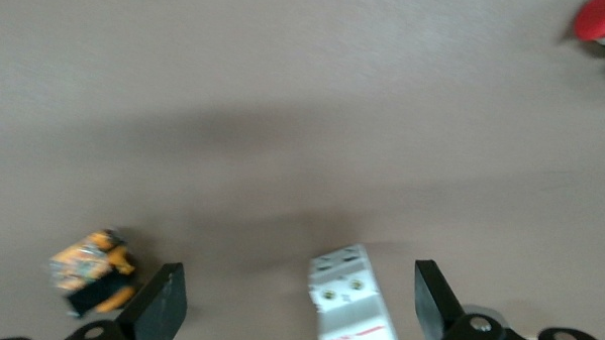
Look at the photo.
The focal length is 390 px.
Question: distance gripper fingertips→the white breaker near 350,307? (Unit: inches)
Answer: That's about 3.1 in.

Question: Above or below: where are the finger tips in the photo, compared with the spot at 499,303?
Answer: In the photo, the finger tips are above the spot at 499,303.

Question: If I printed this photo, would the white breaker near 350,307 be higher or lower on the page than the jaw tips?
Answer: The white breaker near 350,307 is lower in the photo.

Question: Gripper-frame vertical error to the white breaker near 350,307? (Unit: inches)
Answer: You'd move 2.0 in down.

